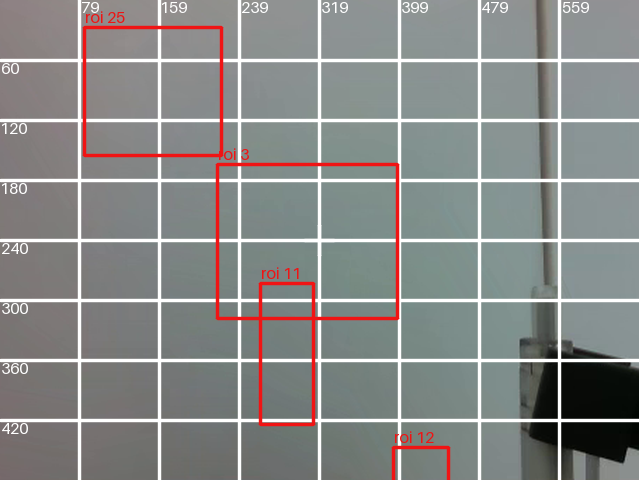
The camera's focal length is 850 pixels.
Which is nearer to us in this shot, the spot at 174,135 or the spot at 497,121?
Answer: the spot at 174,135
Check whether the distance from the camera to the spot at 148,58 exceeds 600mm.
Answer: nope
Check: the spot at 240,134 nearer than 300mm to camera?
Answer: nope
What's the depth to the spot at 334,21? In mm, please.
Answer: 458mm
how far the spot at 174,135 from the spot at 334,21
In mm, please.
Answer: 111mm
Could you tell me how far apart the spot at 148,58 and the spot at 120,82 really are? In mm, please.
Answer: 19mm
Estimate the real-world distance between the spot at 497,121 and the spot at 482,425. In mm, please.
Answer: 171mm
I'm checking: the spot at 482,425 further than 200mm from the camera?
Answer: yep
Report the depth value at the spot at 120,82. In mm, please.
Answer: 407mm
